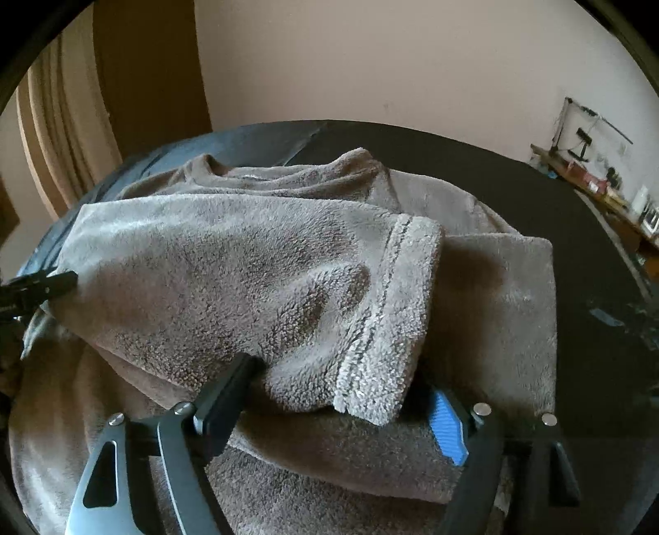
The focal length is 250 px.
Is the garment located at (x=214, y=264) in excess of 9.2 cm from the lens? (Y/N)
Y
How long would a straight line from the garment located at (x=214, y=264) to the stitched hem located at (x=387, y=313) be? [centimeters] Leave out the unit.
8.8
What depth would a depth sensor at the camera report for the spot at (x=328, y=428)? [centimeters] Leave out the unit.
8.9
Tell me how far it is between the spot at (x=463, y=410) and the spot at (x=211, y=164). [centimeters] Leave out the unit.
34.5
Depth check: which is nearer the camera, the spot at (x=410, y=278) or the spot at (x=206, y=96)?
spot at (x=410, y=278)
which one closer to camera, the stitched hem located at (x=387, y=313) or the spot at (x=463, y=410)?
spot at (x=463, y=410)
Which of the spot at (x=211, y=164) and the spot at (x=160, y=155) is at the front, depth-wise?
spot at (x=211, y=164)
